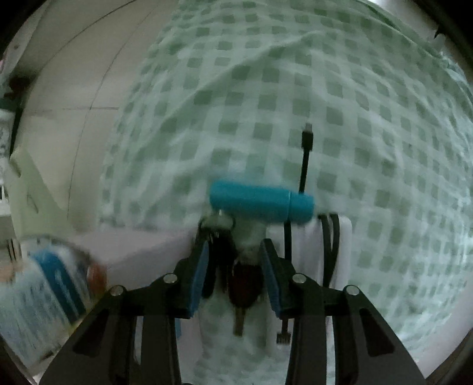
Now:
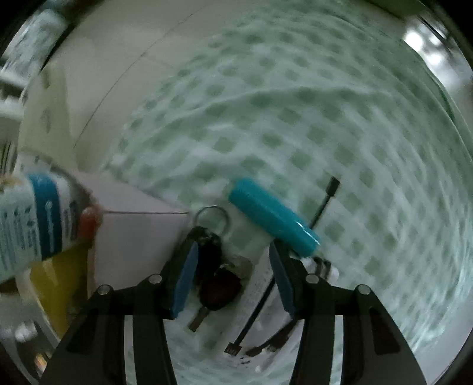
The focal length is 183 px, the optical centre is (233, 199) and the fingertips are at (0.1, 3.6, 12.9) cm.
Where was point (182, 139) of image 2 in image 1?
[151, 165]
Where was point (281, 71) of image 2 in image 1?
[210, 62]
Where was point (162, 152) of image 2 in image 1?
[140, 184]
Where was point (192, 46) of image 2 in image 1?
[128, 82]
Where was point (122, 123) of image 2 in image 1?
[98, 175]
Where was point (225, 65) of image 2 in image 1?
[161, 83]
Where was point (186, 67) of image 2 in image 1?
[129, 101]
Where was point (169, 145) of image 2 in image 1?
[143, 175]
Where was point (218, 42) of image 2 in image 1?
[147, 66]
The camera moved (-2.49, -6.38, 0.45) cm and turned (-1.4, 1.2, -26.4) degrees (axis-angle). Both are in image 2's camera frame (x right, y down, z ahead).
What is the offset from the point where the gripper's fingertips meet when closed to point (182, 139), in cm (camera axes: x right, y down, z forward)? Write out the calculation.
Same point in image 1: (151, 165)
Lens distortion: too large to triangulate
Estimated depth ~ 15.9 cm
Right of the camera ~ -4.7 cm
Down from the camera ~ -5.6 cm
From the fingertips = (right, down, depth) - fingertips = (-4.7, -5.6, 15.9) - (0.1, 3.6, 12.9) = (-4.8, -9.2, 3.0) cm
Would closing now pinch that exact spot? no
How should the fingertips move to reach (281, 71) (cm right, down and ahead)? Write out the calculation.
Same point in image 1: (210, 62)
Lens distortion: too large to triangulate
Estimated depth ~ 14.0 cm
Right of the camera ~ 4.6 cm
Down from the camera ~ -12.4 cm
From the fingertips = (right, down, depth) - fingertips = (4.6, -12.4, 14.0) - (0.1, 3.6, 12.9) = (4.5, -16.0, 1.1) cm
Would closing now pinch that exact spot? no
